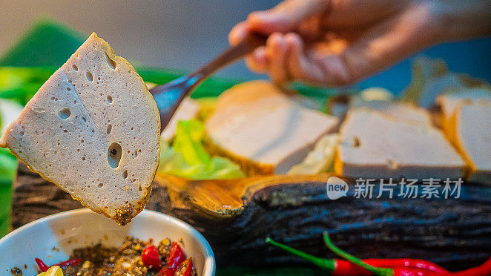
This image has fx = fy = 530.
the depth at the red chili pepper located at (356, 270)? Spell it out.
Twelve inches.
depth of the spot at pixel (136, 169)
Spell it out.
Nine inches.
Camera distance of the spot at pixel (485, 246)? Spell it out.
Twelve inches.
